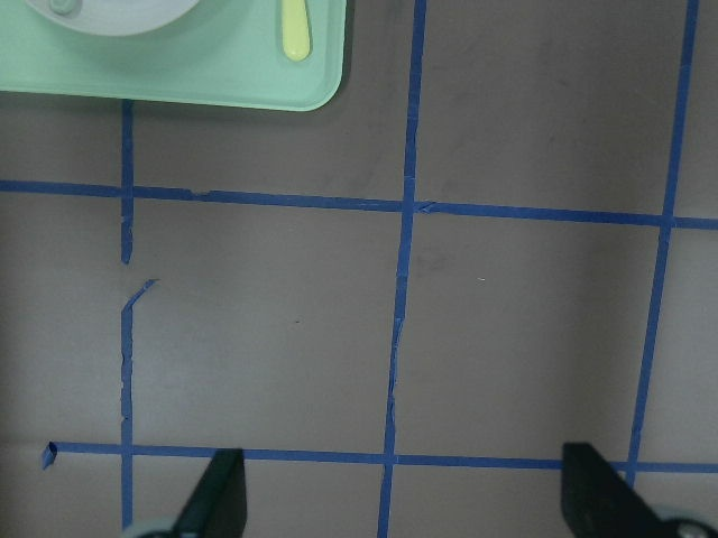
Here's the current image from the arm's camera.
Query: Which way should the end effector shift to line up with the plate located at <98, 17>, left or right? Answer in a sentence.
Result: The lateral correction needed for the plate located at <98, 17> is to the left.
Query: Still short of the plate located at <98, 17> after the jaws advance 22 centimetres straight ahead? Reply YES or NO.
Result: YES
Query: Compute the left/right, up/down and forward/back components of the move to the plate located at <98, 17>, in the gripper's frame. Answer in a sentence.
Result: Measured from the fingertips in the gripper's own frame, the plate located at <98, 17> lies 23.1 centimetres to the left, 23.8 centimetres up and 28.9 centimetres forward.
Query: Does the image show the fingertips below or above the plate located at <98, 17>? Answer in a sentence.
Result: The fingertips appear below the plate located at <98, 17> in the image.
